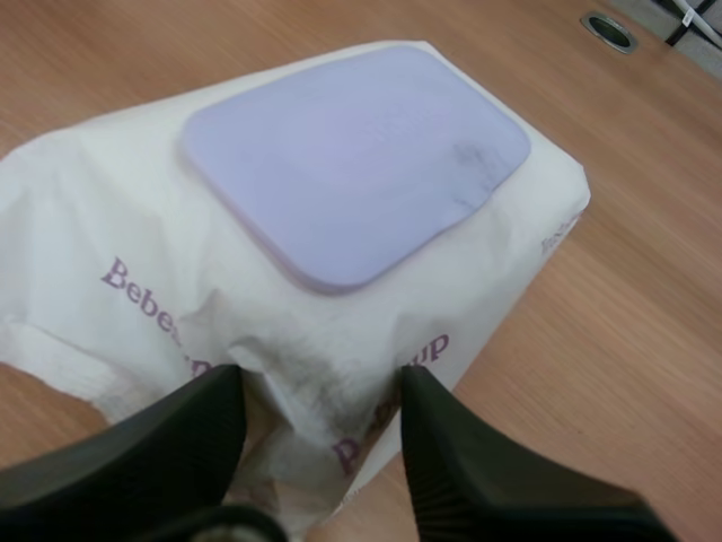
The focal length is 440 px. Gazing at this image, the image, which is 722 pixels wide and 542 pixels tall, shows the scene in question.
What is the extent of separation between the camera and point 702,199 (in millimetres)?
359

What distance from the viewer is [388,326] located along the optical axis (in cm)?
10.7

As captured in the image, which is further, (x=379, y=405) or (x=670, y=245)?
(x=670, y=245)

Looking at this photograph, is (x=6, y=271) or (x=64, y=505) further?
(x=6, y=271)

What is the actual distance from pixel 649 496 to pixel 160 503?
20.5 cm

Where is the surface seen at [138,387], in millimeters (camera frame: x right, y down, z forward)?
(-58, 30, 109)

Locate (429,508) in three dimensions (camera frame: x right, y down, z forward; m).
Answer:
(0.011, 0.043, 0.078)

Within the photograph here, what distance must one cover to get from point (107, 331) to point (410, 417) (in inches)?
3.03

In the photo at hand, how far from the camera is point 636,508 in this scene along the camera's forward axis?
0.046m

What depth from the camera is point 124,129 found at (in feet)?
0.368

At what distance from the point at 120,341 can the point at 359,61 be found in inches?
4.64

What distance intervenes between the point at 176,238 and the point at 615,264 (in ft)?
0.855

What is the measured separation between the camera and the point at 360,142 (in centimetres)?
12.8

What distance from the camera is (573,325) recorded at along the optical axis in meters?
0.230

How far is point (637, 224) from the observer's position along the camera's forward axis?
0.305 meters

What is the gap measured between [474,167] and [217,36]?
19.9 centimetres

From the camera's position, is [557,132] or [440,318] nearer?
[440,318]

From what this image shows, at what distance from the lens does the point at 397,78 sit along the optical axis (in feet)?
0.505

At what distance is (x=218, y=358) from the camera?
0.105 m

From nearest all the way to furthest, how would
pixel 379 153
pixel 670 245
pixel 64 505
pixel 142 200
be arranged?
pixel 64 505 < pixel 142 200 < pixel 379 153 < pixel 670 245

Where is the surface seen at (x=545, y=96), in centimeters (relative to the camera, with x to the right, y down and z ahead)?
(14.5, -14.3, 35.9)

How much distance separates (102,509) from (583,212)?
300 millimetres

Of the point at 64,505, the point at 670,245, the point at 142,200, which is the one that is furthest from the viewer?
the point at 670,245
